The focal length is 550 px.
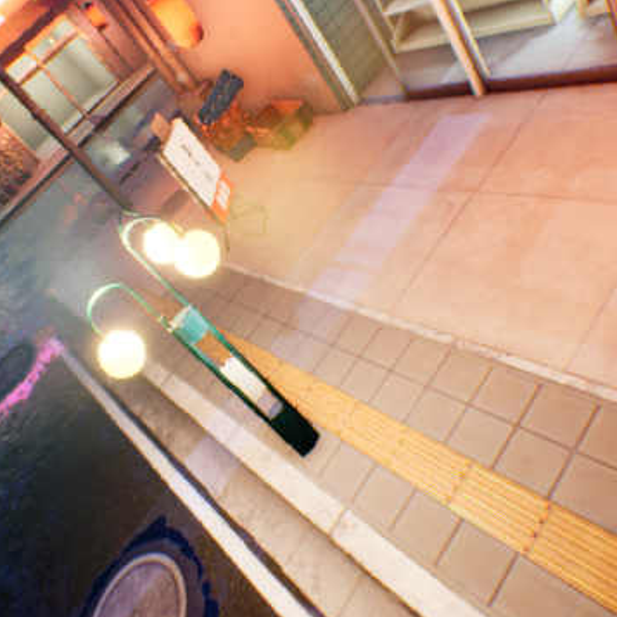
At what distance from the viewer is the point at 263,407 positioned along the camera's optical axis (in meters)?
5.15

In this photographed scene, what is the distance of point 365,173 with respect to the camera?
6.64 m

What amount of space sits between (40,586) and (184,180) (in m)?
4.43

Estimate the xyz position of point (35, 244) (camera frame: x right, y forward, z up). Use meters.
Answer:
(-6.75, 12.67, 1.57)

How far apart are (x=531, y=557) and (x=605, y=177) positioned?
301 cm

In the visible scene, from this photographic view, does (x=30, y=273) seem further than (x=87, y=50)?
No

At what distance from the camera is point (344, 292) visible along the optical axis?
5.54 m

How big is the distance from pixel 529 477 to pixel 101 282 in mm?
6952

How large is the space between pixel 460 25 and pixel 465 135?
46.7 inches

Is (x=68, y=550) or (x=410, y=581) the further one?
(x=68, y=550)

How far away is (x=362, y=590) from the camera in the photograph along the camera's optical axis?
400cm

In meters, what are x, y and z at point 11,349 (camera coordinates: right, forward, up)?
(-5.37, 9.43, -0.75)

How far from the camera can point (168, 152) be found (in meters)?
5.94

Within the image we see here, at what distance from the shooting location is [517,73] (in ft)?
20.7

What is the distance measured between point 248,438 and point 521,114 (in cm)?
419

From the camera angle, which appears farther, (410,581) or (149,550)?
(149,550)

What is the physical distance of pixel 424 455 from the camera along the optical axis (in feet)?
13.5

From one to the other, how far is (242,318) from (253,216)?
1.87 m

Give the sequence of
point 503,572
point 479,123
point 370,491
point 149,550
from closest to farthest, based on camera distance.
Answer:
1. point 503,572
2. point 370,491
3. point 149,550
4. point 479,123

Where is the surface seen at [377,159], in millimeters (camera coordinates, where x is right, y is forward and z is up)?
(797, 6694, 1818)

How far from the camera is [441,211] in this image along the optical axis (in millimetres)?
5555

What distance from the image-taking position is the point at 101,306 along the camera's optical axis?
8120 mm

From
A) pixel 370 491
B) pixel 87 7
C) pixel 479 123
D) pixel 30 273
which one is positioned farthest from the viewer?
pixel 87 7
